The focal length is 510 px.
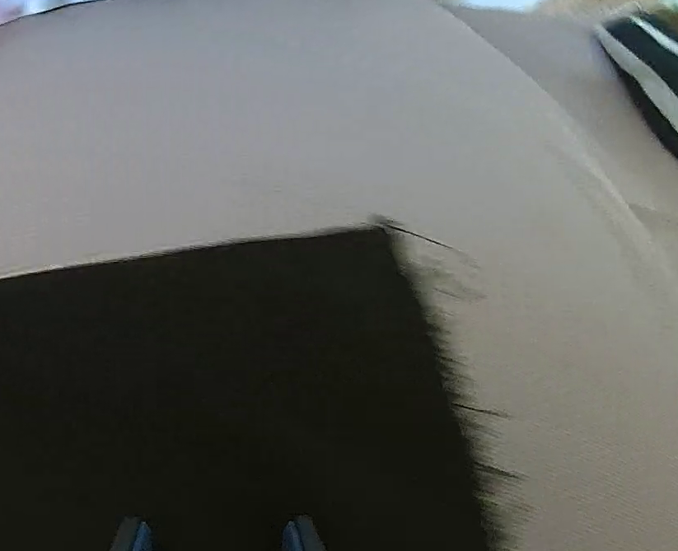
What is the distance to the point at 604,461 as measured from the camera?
13.3cm

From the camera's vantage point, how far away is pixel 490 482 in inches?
4.75

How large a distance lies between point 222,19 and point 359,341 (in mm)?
279

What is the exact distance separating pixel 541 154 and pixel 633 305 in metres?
0.094

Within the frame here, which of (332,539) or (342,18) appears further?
(342,18)

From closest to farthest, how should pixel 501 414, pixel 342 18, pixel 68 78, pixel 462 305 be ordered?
pixel 501 414
pixel 462 305
pixel 68 78
pixel 342 18

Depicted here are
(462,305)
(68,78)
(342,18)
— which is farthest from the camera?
(342,18)

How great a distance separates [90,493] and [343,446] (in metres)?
0.064

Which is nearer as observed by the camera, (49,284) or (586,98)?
(49,284)

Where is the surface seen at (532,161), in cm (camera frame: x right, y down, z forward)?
(9.7, -6.0, 23.7)

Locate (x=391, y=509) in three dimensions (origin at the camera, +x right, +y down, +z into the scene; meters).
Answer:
(0.014, 0.054, 0.111)

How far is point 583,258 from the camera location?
19.3cm

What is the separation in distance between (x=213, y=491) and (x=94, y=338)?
0.190 feet

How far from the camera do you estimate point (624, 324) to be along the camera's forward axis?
17.3 cm

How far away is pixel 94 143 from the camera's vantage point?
0.680 ft

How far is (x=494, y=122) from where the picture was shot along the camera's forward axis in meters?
0.257

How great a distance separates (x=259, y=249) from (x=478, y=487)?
0.322ft

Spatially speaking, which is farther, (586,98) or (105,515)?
(586,98)

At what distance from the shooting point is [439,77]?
286 mm

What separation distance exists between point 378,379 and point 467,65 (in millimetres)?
254

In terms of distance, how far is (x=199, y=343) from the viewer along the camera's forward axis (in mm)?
135

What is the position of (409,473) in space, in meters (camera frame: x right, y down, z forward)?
(0.019, 0.047, 0.117)

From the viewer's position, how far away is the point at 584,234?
0.205 metres
